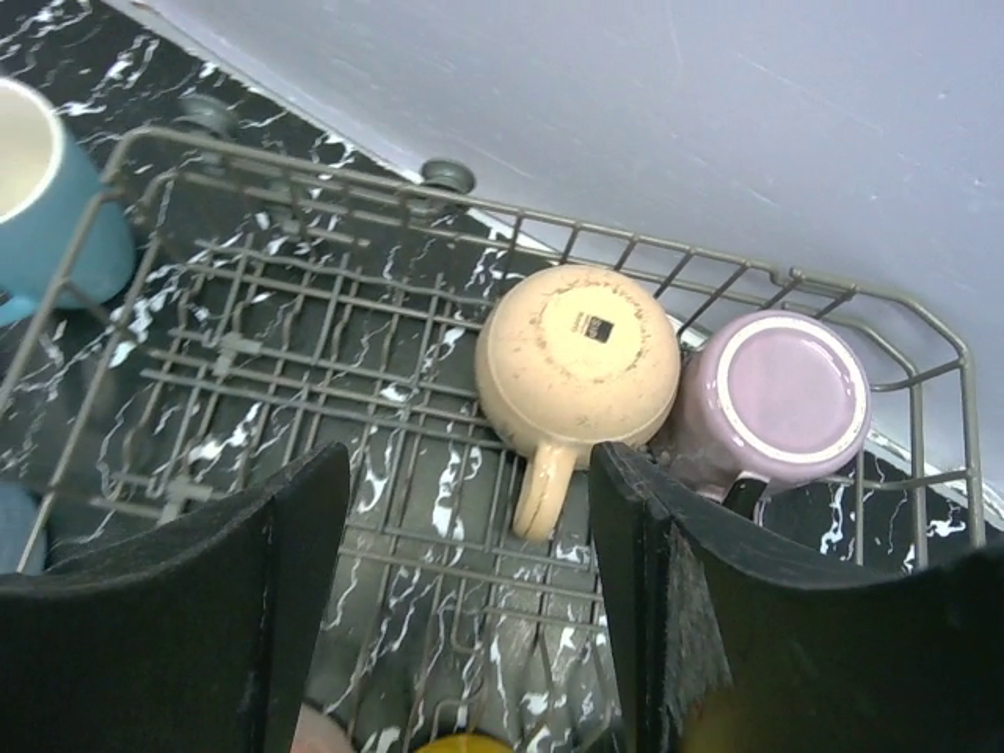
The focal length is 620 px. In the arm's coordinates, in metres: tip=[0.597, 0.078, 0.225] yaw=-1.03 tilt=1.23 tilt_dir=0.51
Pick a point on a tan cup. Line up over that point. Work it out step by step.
Tan cup: pixel (576, 367)
Spot straight below the gripper: (445, 539)
Gap right in the image: about 0.053 m
Gap up in the image: about 0.063 m
Image right, in the arm's axes = (cos(yaw), sin(yaw)) = (cos(-1.03), sin(-1.03)) = (0.515, -0.857)
Image up, in the arm's axes = (-sin(yaw), cos(yaw)) = (0.857, 0.515)
Move = gap right * image right + gap up * image up = 0.053 * (0.515, -0.857) + 0.063 * (0.857, 0.515) = (0.081, -0.013) m
New position = tip + move = (0.597, 0.078) + (0.081, -0.013) = (0.678, 0.065) m
Distance to move = sqrt(0.081^2 + (-0.013)^2) = 0.082 m
Lined up before moving (within 0.02 m)? 0.082 >= 0.02, so no
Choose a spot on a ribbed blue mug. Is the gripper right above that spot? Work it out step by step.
Ribbed blue mug: pixel (50, 181)
Spot straight below the gripper: (445, 539)
Gap right in the image: about -0.178 m
Gap up in the image: about 0.141 m
Image right, in the arm's axes = (cos(yaw), sin(yaw)) = (cos(-1.03), sin(-1.03)) = (0.515, -0.857)
Image up, in the arm's axes = (-sin(yaw), cos(yaw)) = (0.857, 0.515)
Move = gap right * image right + gap up * image up = -0.178 * (0.515, -0.857) + 0.141 * (0.857, 0.515) = (0.029, 0.225) m
New position = tip + move = (0.597, 0.078) + (0.029, 0.225) = (0.626, 0.303) m
Distance to move = sqrt(0.029^2 + 0.225^2) = 0.227 m
Lined up (within 0.02 m)? 0.227 >= 0.02, so no
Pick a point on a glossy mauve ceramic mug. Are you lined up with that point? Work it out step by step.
Glossy mauve ceramic mug: pixel (772, 411)
Spot straight below the gripper: (445, 539)
Gap right in the image: about 0.145 m
Gap up in the image: about 0.047 m
Image right, in the arm's axes = (cos(yaw), sin(yaw)) = (cos(-1.03), sin(-1.03)) = (0.515, -0.857)
Image up, in the arm's axes = (-sin(yaw), cos(yaw)) = (0.857, 0.515)
Move = gap right * image right + gap up * image up = 0.145 * (0.515, -0.857) + 0.047 * (0.857, 0.515) = (0.115, -0.100) m
New position = tip + move = (0.597, 0.078) + (0.115, -0.100) = (0.712, -0.022) m
Distance to move = sqrt(0.115^2 + (-0.100)^2) = 0.152 m
Lined up (within 0.02 m)? 0.152 >= 0.02, so no
